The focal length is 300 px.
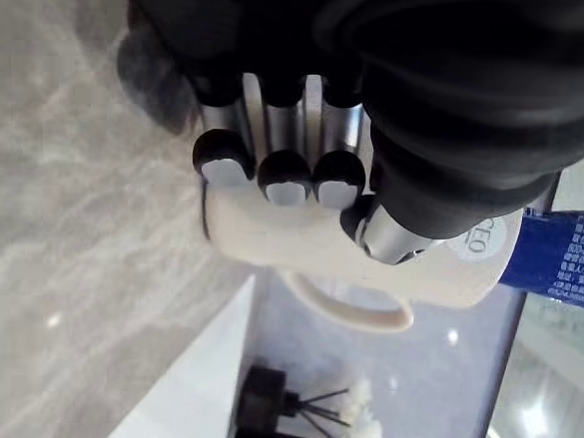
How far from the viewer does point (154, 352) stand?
156 mm

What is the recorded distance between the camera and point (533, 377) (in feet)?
1.023

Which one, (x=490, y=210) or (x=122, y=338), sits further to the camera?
(x=122, y=338)

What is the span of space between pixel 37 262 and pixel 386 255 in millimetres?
100

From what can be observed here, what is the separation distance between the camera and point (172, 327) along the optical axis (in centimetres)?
16.5

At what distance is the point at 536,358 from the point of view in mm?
310

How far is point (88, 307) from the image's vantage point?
10.1cm

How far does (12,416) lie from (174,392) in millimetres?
169

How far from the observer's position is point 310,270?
148mm

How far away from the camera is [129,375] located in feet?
0.466

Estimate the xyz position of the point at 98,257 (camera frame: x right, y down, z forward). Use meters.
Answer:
(-0.061, 0.012, 0.098)

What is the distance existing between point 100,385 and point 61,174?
94 millimetres

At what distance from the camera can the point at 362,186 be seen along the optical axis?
99 mm

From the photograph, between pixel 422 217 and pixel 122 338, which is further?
pixel 122 338

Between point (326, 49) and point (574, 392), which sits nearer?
point (326, 49)

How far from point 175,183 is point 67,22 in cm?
6.1

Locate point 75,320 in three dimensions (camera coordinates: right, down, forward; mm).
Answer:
(-69, 33, 99)

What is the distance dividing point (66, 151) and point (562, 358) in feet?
1.478

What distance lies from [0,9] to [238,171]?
6.6 centimetres

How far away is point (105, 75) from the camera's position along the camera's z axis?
79 millimetres

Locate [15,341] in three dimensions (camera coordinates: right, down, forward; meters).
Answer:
(-0.073, 0.033, 0.081)

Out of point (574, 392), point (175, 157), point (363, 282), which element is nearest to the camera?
point (175, 157)

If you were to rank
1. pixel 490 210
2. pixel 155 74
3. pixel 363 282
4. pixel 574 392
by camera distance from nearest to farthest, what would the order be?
1. pixel 490 210
2. pixel 155 74
3. pixel 363 282
4. pixel 574 392
